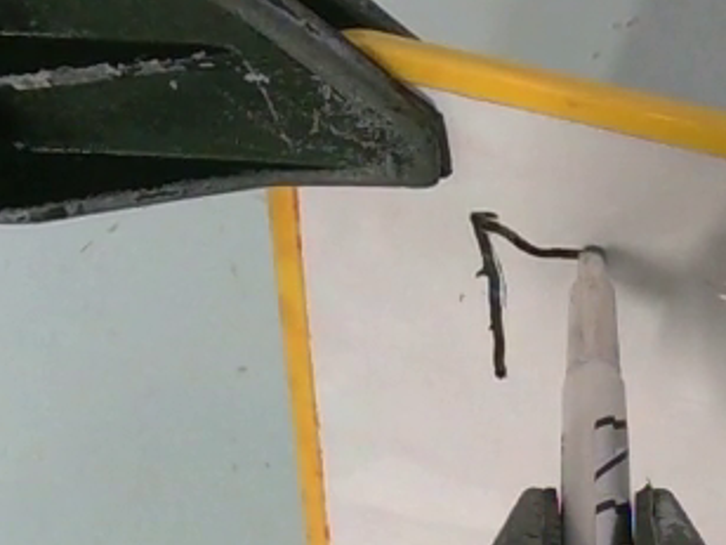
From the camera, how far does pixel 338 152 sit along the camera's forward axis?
0.18 m

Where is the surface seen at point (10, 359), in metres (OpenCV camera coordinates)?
(-0.119, 0.032, 0.388)

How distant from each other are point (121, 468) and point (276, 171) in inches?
8.28

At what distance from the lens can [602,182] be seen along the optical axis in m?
0.17

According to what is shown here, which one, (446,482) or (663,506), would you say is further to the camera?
(446,482)

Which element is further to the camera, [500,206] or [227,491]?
[227,491]

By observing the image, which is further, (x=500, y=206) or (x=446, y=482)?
(x=446, y=482)

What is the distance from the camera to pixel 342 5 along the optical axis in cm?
17.9

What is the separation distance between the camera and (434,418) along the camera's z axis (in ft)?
0.74

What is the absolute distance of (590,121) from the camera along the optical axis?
16.5 cm

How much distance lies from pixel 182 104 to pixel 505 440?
95 millimetres

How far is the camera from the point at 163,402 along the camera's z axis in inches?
14.46

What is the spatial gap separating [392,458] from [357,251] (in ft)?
0.19

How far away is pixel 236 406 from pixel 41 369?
0.07 metres

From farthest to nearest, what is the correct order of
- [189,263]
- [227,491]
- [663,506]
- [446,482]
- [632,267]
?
1. [189,263]
2. [227,491]
3. [446,482]
4. [632,267]
5. [663,506]

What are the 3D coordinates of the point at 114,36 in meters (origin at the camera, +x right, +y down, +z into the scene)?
(-0.037, -0.036, 0.175)

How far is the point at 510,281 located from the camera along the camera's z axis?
0.19 metres

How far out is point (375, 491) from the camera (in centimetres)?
24.8

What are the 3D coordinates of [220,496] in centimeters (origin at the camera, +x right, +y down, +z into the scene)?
(-4.6, 7.6, 35.3)

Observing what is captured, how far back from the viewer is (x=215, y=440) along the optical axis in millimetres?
358

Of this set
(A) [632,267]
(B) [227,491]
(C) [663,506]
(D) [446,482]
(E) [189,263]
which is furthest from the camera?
(E) [189,263]

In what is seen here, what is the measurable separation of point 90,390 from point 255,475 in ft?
0.22
